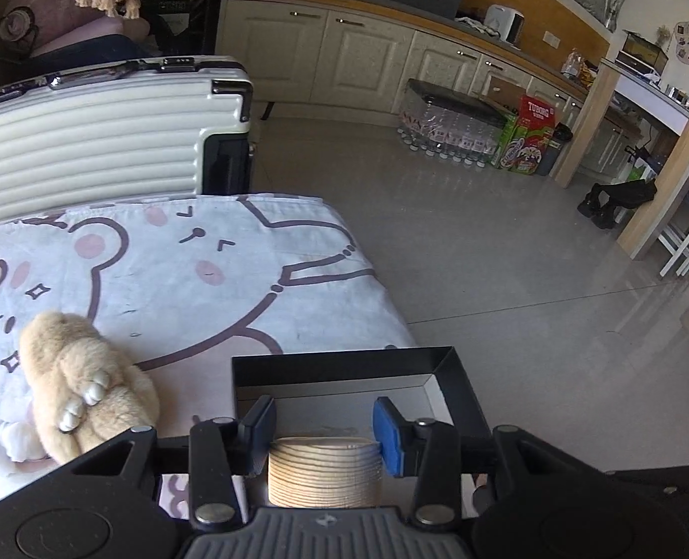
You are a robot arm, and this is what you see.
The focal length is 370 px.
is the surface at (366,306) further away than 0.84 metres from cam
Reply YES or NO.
NO
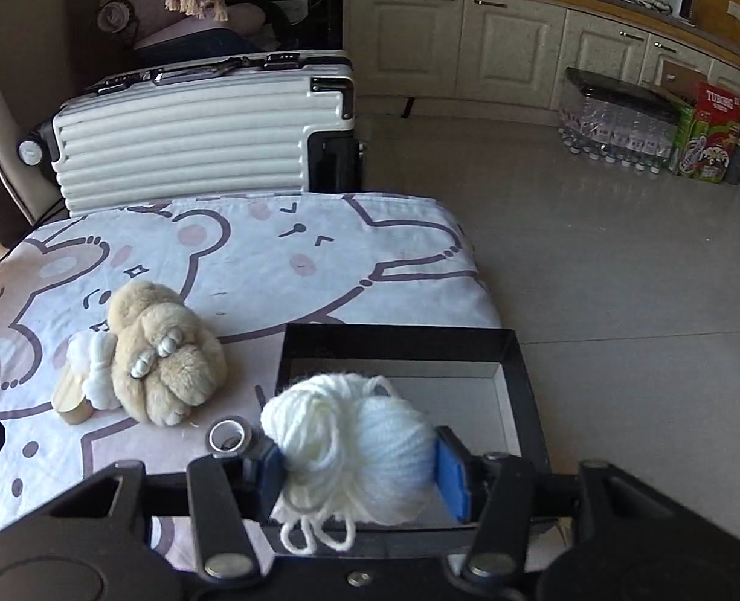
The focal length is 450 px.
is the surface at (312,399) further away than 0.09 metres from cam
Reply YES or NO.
YES
